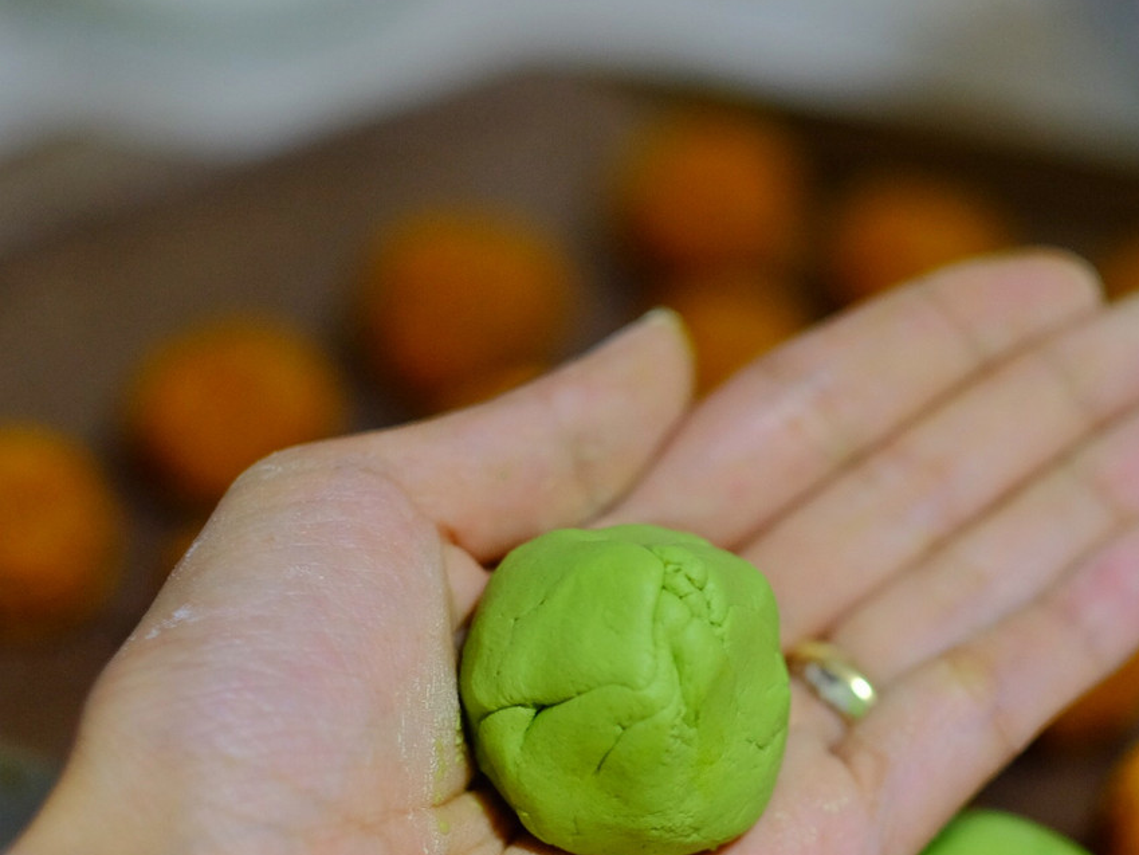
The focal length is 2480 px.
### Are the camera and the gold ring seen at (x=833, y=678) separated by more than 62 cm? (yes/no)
No.

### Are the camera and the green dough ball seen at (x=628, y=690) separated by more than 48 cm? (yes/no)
No.

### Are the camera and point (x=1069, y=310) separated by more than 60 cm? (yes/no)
No.

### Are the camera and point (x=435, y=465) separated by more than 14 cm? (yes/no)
Yes.

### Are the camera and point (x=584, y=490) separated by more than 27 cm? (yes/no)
Yes.

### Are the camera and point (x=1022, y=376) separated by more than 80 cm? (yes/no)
No.

